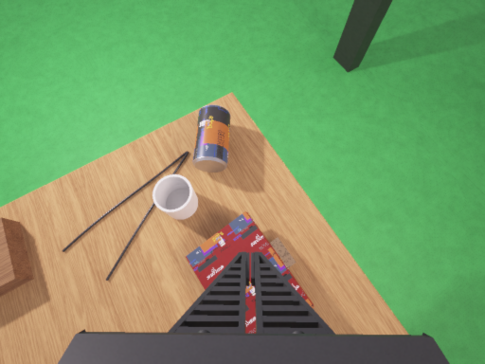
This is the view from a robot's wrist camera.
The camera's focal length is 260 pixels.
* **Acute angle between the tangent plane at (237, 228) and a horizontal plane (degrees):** 13°
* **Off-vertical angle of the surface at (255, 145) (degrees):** 90°
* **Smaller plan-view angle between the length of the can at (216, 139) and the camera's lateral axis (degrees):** 88°
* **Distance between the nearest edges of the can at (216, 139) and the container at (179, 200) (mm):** 37 mm
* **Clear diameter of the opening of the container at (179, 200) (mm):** 60 mm
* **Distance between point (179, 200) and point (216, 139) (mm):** 136 mm
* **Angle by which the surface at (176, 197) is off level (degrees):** 0°
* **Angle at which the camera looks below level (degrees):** 69°
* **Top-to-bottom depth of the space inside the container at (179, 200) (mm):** 56 mm
